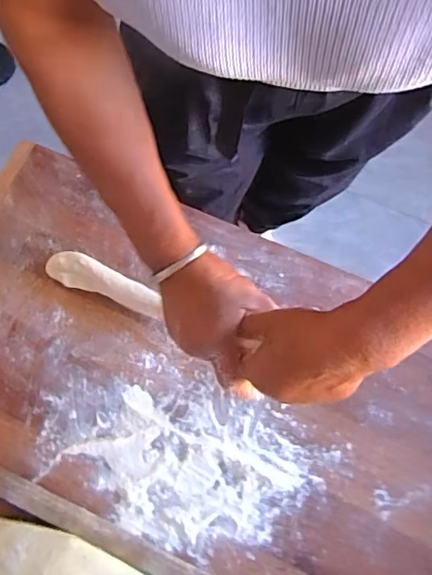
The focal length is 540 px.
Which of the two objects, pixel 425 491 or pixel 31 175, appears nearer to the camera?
pixel 425 491

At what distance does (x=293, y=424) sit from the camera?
0.564 meters

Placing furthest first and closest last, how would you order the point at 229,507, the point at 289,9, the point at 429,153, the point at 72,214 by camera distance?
the point at 429,153 > the point at 72,214 > the point at 229,507 > the point at 289,9

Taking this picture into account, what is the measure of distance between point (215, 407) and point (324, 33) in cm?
39.4

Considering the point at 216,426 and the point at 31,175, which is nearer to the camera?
the point at 216,426

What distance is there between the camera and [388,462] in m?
0.558

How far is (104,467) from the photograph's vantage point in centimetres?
54.1

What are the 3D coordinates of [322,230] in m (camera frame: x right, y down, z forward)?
(0.252, -0.142, 1.312)

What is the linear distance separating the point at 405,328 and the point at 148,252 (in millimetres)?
197

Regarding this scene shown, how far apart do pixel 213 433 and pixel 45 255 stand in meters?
0.263

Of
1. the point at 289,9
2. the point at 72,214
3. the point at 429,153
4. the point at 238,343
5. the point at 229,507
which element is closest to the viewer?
the point at 289,9

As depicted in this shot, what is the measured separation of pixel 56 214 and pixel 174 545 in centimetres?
36.1

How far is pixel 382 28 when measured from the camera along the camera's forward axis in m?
0.247

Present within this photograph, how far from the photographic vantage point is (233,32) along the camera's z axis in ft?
0.881

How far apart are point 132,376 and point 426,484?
30.4 centimetres

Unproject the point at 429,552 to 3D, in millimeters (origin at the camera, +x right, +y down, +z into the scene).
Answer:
(197, 244, 545)

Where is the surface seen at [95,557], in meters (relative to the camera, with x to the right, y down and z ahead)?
(-0.107, 0.235, 0.491)

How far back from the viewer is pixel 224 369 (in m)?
0.435

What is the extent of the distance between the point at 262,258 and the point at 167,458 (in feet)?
0.758

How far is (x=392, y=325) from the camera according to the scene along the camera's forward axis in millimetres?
352

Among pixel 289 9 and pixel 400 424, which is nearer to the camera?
pixel 289 9

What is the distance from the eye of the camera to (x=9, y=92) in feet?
4.195

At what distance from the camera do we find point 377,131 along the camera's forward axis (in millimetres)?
576
